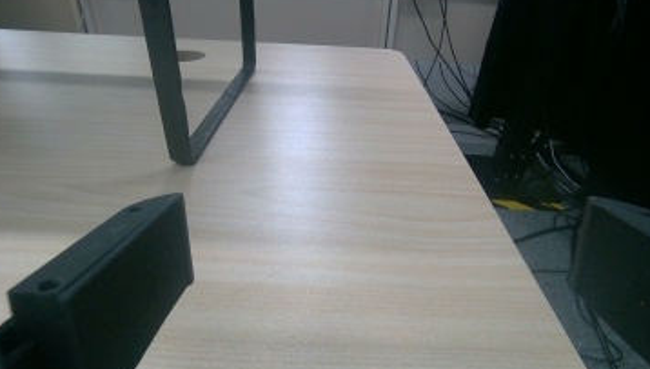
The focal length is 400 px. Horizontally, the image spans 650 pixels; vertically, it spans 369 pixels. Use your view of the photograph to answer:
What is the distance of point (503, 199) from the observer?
131.3 centimetres

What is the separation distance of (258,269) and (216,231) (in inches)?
1.27

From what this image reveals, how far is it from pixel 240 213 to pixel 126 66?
0.28 metres

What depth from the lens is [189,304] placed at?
143 millimetres

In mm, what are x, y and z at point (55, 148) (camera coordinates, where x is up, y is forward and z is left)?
(22, 243, 161)

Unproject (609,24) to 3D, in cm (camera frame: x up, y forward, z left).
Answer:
(43.9, 103.5, -78.0)

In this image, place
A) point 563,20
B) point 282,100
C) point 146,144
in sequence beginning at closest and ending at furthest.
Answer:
1. point 146,144
2. point 282,100
3. point 563,20

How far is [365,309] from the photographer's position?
143mm

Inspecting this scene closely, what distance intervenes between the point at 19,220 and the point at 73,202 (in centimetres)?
2.2

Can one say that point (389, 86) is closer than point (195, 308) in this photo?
No

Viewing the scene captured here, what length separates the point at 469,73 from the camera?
154.2cm

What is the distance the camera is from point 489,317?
141mm

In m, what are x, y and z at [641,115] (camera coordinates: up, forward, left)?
(0.184, 1.005, -0.845)

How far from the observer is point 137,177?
21.6cm

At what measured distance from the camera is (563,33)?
1072 mm

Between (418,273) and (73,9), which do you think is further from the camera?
(73,9)

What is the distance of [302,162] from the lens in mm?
236

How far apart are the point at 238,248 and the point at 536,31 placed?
1258mm

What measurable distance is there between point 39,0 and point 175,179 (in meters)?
1.81

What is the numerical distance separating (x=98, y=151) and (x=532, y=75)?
3.960 ft

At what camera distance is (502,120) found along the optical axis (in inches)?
53.72

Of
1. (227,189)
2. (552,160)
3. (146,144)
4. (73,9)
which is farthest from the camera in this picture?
(73,9)

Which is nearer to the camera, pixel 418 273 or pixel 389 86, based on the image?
pixel 418 273
